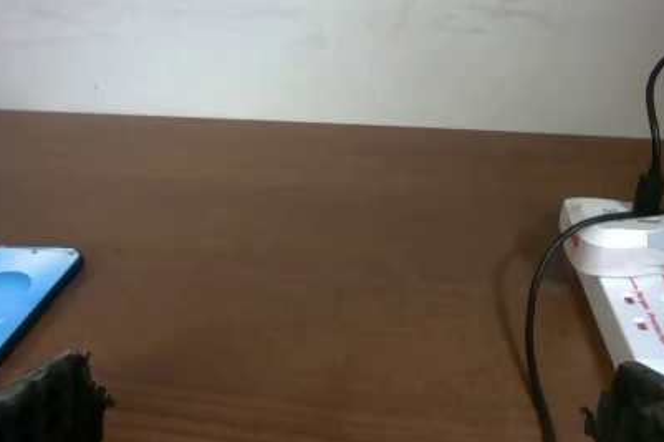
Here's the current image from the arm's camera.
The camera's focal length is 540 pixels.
<question>Judging by the camera image, is 'the gripper is not to the right of the white adapter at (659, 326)' true or false?</question>
<answer>true</answer>
<question>If the image were cropped to keep only x < width / 2, would the white adapter be cut out?</question>
<answer>yes</answer>
